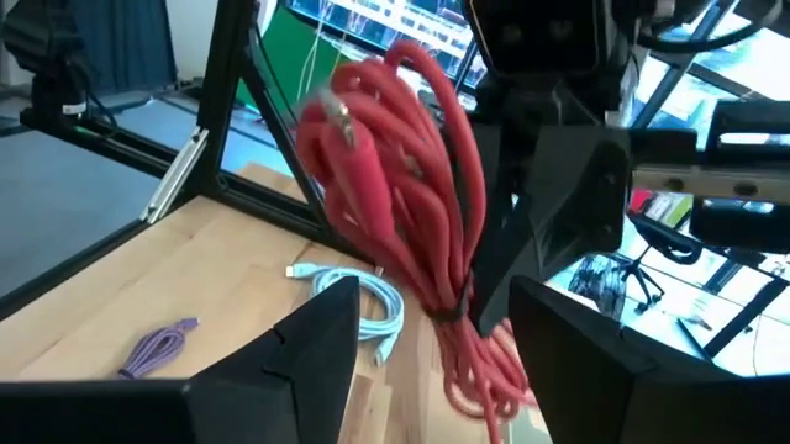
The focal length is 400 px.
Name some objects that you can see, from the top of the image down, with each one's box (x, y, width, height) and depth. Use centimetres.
1. dark blue curtain: [69, 0, 108, 95], 255.5 cm
2. light blue cable: [286, 263, 119, 102], 50.5 cm
3. purple cable: [117, 318, 82, 62], 37.4 cm

